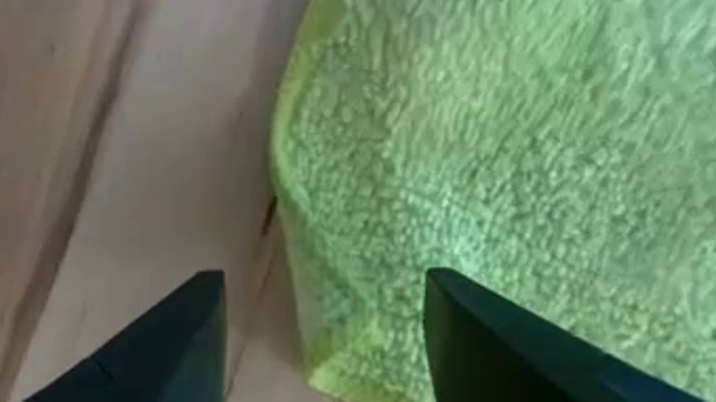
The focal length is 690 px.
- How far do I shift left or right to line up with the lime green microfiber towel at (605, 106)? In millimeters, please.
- right by 53 mm
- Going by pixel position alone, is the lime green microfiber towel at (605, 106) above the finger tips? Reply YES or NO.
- YES
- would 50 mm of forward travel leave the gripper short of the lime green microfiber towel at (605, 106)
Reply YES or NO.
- NO
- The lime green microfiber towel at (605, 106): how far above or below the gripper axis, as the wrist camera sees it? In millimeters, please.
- up by 24 mm
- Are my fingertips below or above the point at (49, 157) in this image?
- below
